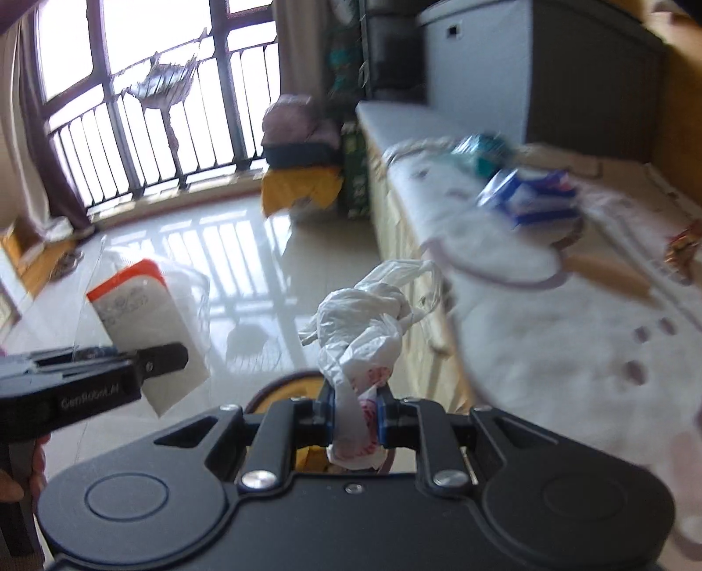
Query: Of the two, the table at [571, 352] and the crumpled white plastic bag at [364, 325], which one is farther back?
Result: the table
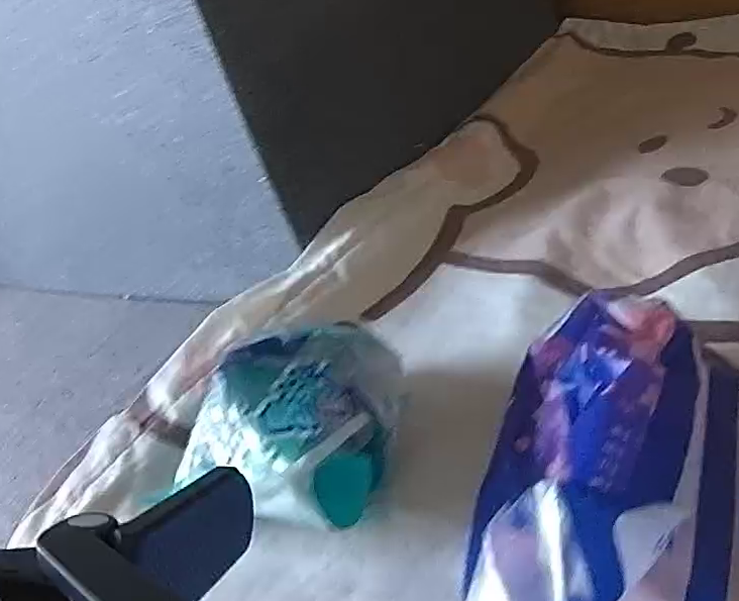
Query: Of the two, the teal wrapper at [292, 421] and the crumpled blue wrapper at [595, 462], which one is farther back?
Result: the teal wrapper
